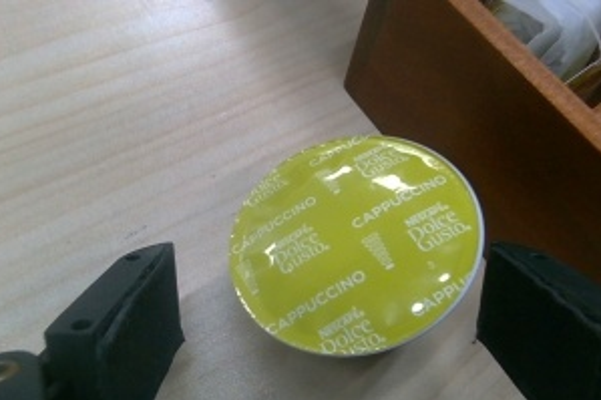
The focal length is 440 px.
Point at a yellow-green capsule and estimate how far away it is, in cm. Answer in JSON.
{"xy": [358, 242], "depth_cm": 8.5}
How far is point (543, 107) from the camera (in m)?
0.093
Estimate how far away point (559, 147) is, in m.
0.095
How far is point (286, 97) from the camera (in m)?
0.149
